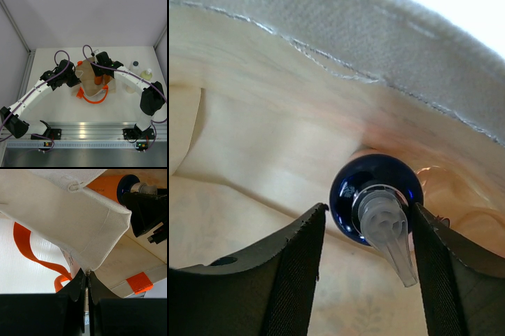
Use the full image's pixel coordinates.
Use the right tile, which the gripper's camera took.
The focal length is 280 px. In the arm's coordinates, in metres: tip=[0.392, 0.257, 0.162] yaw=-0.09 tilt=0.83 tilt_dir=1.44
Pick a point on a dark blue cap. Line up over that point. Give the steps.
Dark blue cap: at (375, 169)
Where the gripper would land: (367, 207)
Offset right in the image: about 0.004 m
Offset up in the image: about 0.020 m
Image right, in the arm's axes = (cos(yaw), sin(yaw)) = (cos(-0.09), sin(-0.09)) = (0.996, -0.090)
Image up, in the arm's axes = (-sin(yaw), cos(yaw)) = (0.090, 0.996)
Move = offset right * image right + offset up * image up = 0.004 * (0.996, -0.090) + 0.020 * (0.090, 0.996) = (0.006, 0.020) m
Target = tip + move = (0.392, 0.257) + (0.006, 0.020) = (0.398, 0.277) m
Distance to move = sqrt(0.006^2 + 0.020^2) = 0.021 m
Lined up before the move (within 0.02 m)? 0.021 >= 0.02, so no
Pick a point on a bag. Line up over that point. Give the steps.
Bag: at (276, 119)
Where the gripper would land: (367, 207)
Offset right in the image: about -0.087 m
Offset up in the image: about 0.065 m
Image right, in the arm's axes = (cos(yaw), sin(yaw)) = (cos(-0.09), sin(-0.09)) = (0.996, -0.090)
Image up, in the arm's axes = (-sin(yaw), cos(yaw)) = (0.090, 0.996)
Move = offset right * image right + offset up * image up = -0.087 * (0.996, -0.090) + 0.065 * (0.090, 0.996) = (-0.081, 0.073) m
Target = tip + move = (0.392, 0.257) + (-0.081, 0.073) = (0.311, 0.330) m
Distance to move = sqrt((-0.081)^2 + 0.073^2) = 0.109 m
Lined up before the move (within 0.02 m)? 0.109 >= 0.02, so no
